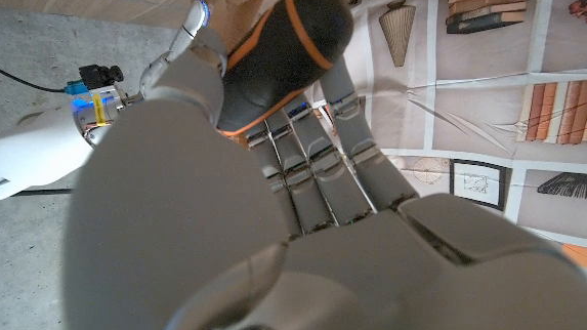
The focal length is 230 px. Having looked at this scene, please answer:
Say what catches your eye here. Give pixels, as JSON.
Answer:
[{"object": "screwdriver", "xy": [282, 50]}]

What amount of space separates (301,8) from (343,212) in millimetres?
82

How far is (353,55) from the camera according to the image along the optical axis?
637mm

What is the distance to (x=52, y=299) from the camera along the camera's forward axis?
2.000ft

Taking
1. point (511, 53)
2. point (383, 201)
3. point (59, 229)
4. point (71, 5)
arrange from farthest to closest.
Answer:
1. point (59, 229)
2. point (71, 5)
3. point (511, 53)
4. point (383, 201)

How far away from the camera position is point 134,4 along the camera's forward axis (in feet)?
1.73

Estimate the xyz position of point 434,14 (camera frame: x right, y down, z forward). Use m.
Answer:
(0.303, -0.296, 0.504)

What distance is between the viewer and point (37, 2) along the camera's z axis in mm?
470

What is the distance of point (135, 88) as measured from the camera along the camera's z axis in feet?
2.33

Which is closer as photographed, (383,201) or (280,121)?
(383,201)

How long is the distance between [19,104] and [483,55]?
3.433ft

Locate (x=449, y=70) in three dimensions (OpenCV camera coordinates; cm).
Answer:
(34.4, -19.3, 51.9)

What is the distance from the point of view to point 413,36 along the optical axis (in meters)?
0.54

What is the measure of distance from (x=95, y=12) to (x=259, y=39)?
725 mm

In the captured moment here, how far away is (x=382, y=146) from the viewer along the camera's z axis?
642mm

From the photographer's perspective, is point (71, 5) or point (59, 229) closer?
point (71, 5)

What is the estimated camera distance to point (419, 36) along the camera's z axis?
534 mm

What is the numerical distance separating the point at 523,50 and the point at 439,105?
0.505 feet
